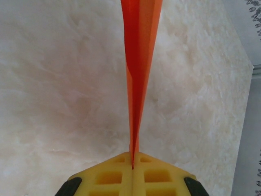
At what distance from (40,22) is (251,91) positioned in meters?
0.680

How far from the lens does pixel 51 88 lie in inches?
6.34

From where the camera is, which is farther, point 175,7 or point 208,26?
point 208,26

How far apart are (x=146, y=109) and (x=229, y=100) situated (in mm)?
313

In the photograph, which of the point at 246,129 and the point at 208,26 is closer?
the point at 208,26

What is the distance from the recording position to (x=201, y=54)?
1.116 feet

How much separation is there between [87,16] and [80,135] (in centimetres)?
13.7

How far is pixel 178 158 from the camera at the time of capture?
289 millimetres

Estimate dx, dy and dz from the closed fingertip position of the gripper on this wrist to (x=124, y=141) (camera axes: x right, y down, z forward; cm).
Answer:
(-0.9, 2.0, 12.3)

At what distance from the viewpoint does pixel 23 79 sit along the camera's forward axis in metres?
0.146

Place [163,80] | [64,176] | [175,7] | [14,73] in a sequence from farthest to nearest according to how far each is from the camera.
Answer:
[175,7], [163,80], [64,176], [14,73]

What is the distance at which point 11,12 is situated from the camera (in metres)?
0.141

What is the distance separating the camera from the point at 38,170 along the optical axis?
15.3 cm

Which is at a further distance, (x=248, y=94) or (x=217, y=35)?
(x=248, y=94)

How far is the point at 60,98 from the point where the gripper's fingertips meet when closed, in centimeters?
11.0

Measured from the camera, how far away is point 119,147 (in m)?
0.211

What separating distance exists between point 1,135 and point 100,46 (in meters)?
0.134

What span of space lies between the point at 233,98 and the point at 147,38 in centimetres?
47.5

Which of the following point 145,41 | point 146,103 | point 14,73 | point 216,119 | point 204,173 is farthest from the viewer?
point 216,119

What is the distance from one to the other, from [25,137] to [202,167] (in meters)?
0.337

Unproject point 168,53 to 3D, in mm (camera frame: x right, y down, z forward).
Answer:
(65, -79, 274)

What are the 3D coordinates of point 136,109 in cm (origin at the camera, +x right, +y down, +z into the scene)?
(0.3, 0.4, 7.2)

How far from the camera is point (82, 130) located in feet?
0.591

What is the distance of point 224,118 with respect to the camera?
40.9 cm

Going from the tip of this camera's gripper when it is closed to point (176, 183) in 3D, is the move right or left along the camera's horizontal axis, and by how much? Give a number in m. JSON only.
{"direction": "right", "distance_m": 0.017}

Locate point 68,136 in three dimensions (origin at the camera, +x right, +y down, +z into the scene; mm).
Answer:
(-66, 40, 171)

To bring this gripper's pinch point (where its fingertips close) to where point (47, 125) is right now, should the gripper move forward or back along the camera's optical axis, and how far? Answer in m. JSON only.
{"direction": "forward", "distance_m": 0.065}
